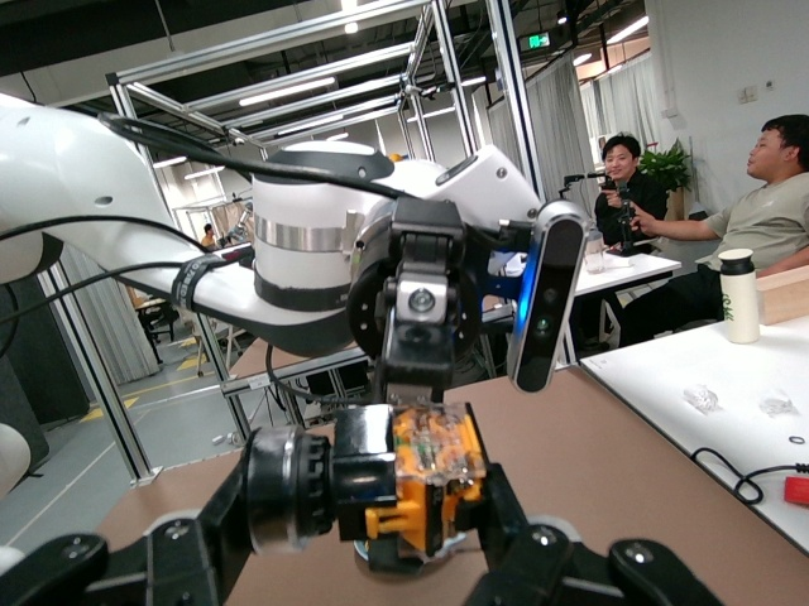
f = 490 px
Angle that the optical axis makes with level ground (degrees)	13°
